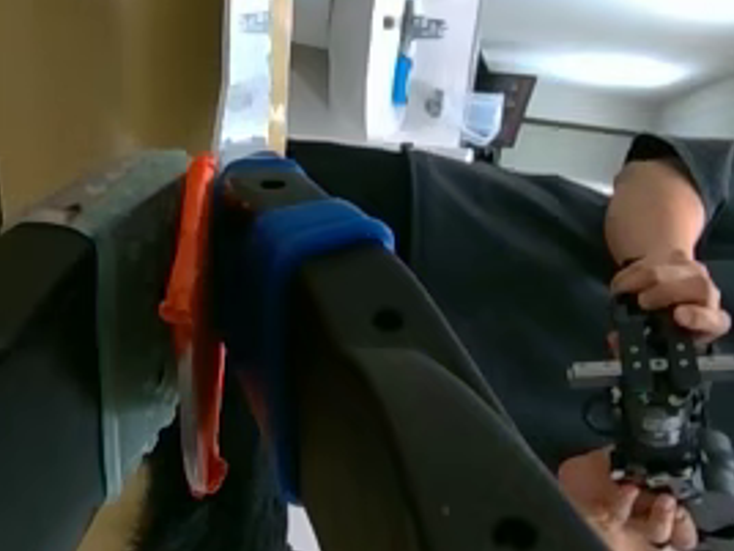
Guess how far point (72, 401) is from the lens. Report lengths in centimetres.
Roughly 9.0 cm.
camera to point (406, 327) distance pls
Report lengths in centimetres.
Around 8.4 cm.
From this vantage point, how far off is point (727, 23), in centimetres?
It's roughly 263.1 cm from the lens.
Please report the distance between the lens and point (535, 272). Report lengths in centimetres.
102.3 cm.
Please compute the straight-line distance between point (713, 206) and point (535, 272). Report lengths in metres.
Approximately 0.175 m.
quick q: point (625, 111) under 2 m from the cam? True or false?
False.
